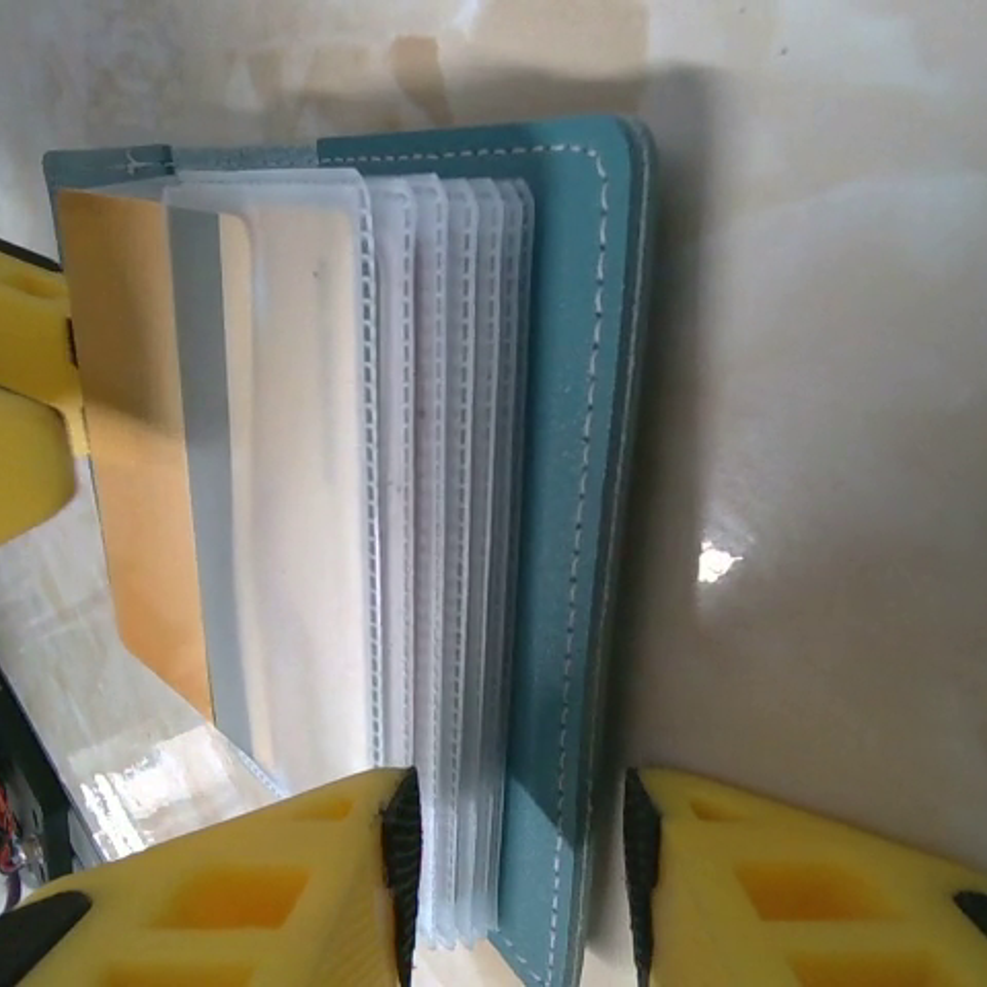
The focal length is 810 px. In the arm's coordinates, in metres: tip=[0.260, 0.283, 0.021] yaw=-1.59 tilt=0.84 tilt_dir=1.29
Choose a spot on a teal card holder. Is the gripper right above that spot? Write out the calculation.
Teal card holder: pixel (560, 309)
Spot straight below the gripper: (539, 798)
Error right in the picture ≈ 0.004 m
Error up in the picture ≈ 0.056 m
Picture right, in the arm's axes = (cos(yaw), sin(yaw)) = (cos(-1.59), sin(-1.59)) = (-0.019, -1.000)
Picture up, in the arm's axes = (-sin(yaw), cos(yaw)) = (1.000, -0.019)
Move = error right × picture right + error up × picture up = 0.004 × (-0.019, -1.000) + 0.056 × (1.000, -0.019) = (0.056, -0.005) m
Goal = tip + move = (0.260, 0.283) + (0.056, -0.005) = (0.316, 0.278) m
Length of the move = √(0.056² + (-0.005)²) = 0.056 m
Lined up (within 0.02 m)? 0.056 ≥ 0.02, so no
